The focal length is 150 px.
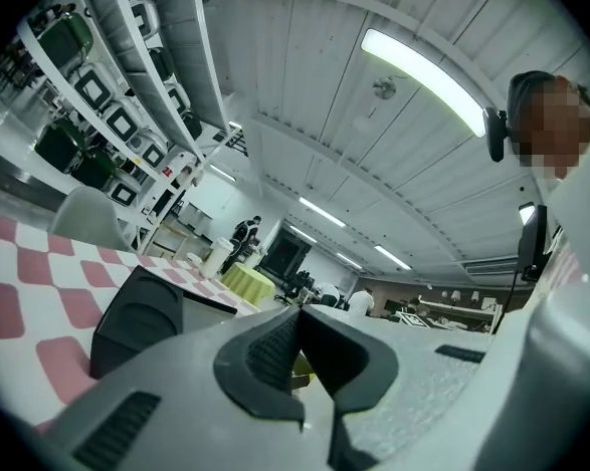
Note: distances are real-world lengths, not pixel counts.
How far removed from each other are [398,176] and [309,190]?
2.234 metres

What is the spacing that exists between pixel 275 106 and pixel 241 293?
9.098 feet

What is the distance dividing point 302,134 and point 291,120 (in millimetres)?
284

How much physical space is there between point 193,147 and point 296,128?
1751 mm

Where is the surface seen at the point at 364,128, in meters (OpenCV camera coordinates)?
(0.752, -1.167, 1.353)

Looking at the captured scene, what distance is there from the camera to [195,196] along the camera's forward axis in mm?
4625

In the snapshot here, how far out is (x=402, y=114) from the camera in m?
1.189

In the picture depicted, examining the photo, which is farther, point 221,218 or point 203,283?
point 221,218

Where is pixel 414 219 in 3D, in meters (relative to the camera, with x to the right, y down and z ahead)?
(2.066, -0.268, 2.222)

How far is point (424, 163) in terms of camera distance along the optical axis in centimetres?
150.4

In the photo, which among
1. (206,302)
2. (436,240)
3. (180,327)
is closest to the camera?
(180,327)

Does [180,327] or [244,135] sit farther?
[244,135]

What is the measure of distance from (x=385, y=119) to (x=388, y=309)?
16.668ft

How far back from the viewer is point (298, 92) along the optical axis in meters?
1.604

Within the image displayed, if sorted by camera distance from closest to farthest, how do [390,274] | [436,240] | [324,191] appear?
[436,240], [324,191], [390,274]

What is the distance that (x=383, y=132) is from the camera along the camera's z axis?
1.515 metres

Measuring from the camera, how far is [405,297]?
12.853 feet

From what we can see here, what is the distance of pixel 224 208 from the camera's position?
4747 millimetres

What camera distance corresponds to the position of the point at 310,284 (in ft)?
14.847

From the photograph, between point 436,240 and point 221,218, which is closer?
point 436,240

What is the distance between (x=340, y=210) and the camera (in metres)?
3.815

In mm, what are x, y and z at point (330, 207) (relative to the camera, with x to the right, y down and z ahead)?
(948, -759, 3995)

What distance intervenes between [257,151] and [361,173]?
7.755 ft
